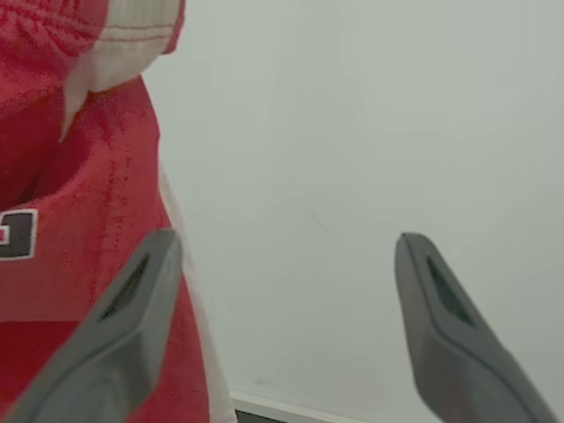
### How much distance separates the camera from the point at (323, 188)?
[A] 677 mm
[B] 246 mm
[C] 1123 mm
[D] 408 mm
A

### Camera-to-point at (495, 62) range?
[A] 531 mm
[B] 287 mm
A

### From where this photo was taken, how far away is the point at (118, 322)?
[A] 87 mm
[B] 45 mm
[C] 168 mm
A

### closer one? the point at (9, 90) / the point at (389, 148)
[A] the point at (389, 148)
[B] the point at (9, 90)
B

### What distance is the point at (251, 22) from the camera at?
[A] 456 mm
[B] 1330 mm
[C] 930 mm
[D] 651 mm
D

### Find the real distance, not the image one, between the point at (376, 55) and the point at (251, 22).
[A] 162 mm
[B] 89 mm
A

